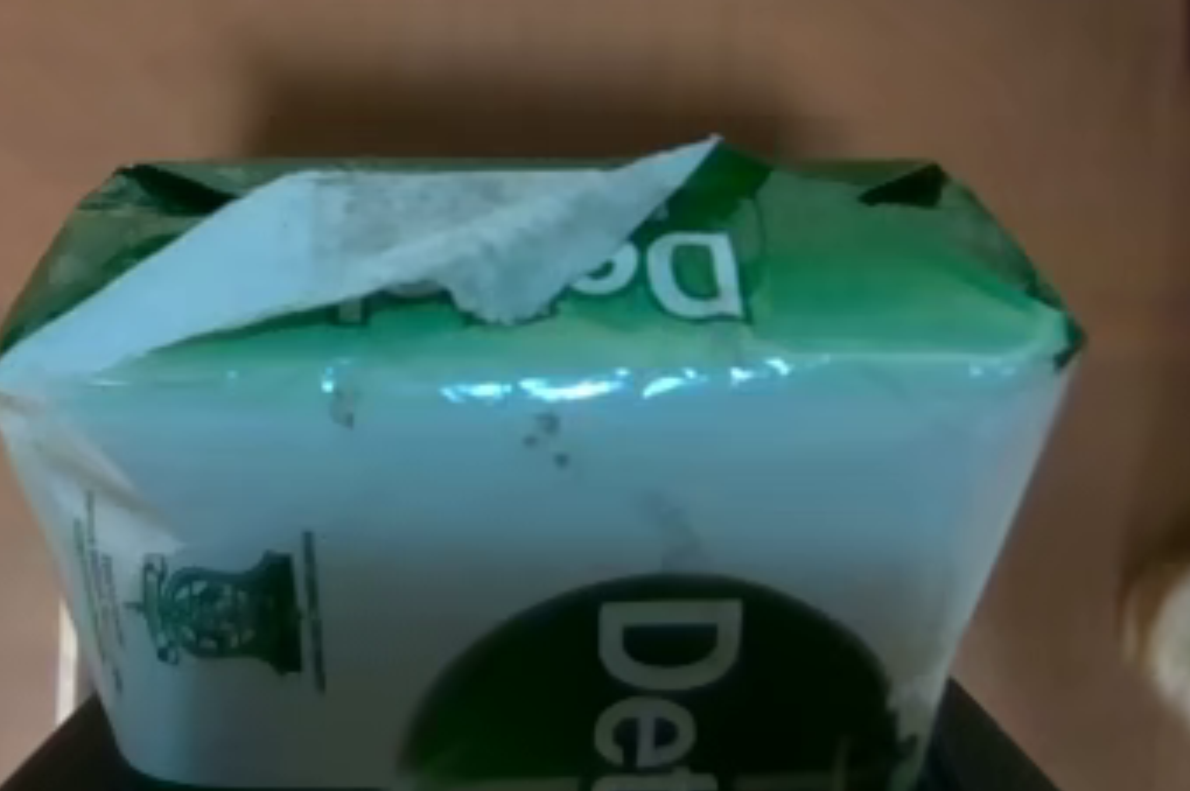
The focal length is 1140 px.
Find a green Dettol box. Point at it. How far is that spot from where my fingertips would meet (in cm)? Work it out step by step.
Where the fingertips would meet: pixel (536, 709), depth ≈ 9.5 cm
Green Dettol box: pixel (523, 456), depth ≈ 5.9 cm
Ahead = object depth - fingertip depth = 5.9 - 9.5 = -3.6 cm
Right of the fingertips ≈ -0.1 cm
Down from the fingertips ≈ -2.6 cm
Total distance = sqrt(ahead^2 + right^2 + down^2) = sqrt((-3.6)^2 + (-0.1)^2 + (-2.6)^2) = 4.4 cm
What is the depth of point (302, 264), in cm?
6.3
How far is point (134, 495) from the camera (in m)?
0.059
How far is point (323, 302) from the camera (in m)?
0.061
